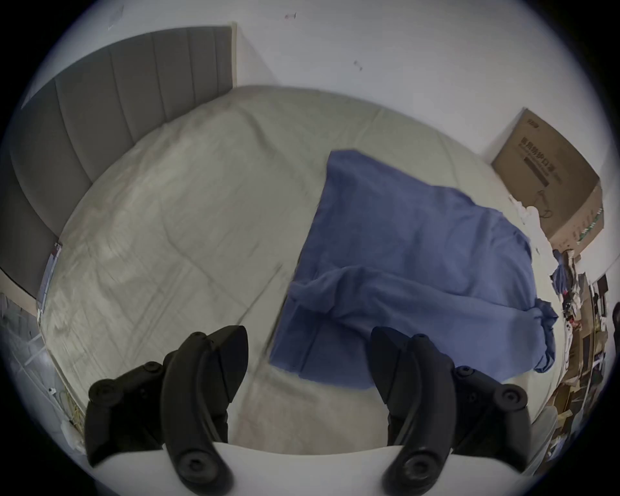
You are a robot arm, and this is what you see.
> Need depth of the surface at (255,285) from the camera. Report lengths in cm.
~16.1cm
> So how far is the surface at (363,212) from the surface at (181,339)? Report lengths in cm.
~24.2cm
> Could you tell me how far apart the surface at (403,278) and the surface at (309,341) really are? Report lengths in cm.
~11.9cm
